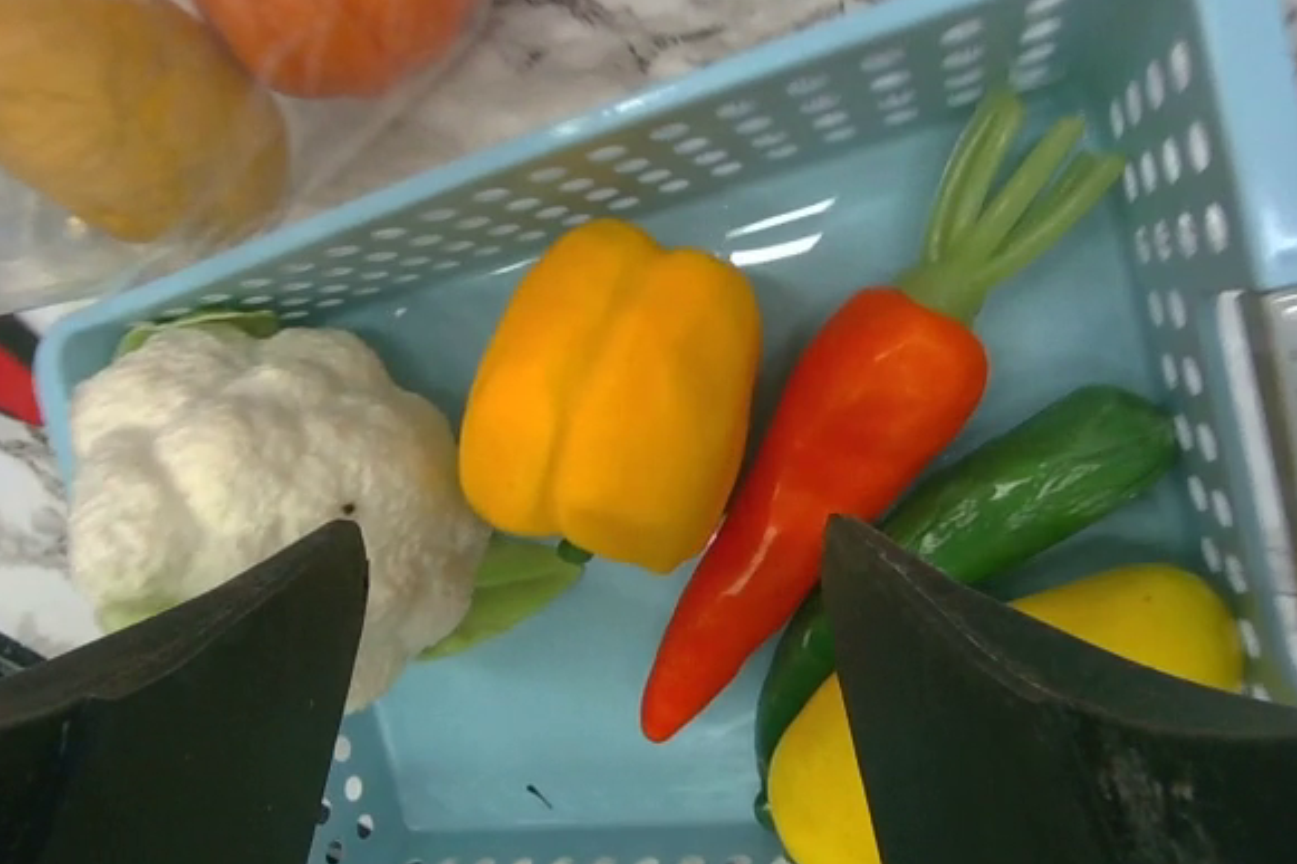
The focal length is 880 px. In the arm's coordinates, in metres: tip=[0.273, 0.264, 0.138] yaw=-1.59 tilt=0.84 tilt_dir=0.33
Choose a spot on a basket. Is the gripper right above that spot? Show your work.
Basket: pixel (1269, 108)
Where the gripper would land: (696, 482)
Error right in the picture: about 0.103 m
Error up in the picture: about 0.069 m
Picture right, in the arm's axes = (cos(yaw), sin(yaw)) = (cos(-1.59), sin(-1.59)) = (-0.019, -1.000)
Picture up, in the arm's axes = (-sin(yaw), cos(yaw)) = (1.000, -0.019)
Move = error right * picture right + error up * picture up = 0.103 * (-0.019, -1.000) + 0.069 * (1.000, -0.019) = (0.067, -0.104) m
New position = tip + move = (0.273, 0.264) + (0.067, -0.104) = (0.340, 0.160) m
Distance to move = sqrt(0.067^2 + (-0.104)^2) = 0.124 m
Lined up (within 0.02 m)? 0.124 >= 0.02, so no
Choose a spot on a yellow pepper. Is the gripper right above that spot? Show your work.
Yellow pepper: pixel (610, 387)
Where the gripper would land: (696, 482)
Error right in the picture: about -0.017 m
Error up in the picture: about 0.023 m
Picture right, in the arm's axes = (cos(yaw), sin(yaw)) = (cos(-1.59), sin(-1.59)) = (-0.019, -1.000)
Picture up, in the arm's axes = (-sin(yaw), cos(yaw)) = (1.000, -0.019)
Move = error right * picture right + error up * picture up = -0.017 * (-0.019, -1.000) + 0.023 * (1.000, -0.019) = (0.023, 0.017) m
New position = tip + move = (0.273, 0.264) + (0.023, 0.017) = (0.296, 0.281) m
Distance to move = sqrt(0.023^2 + 0.017^2) = 0.029 m
Lined up (within 0.02 m)? 0.029 >= 0.02, so no
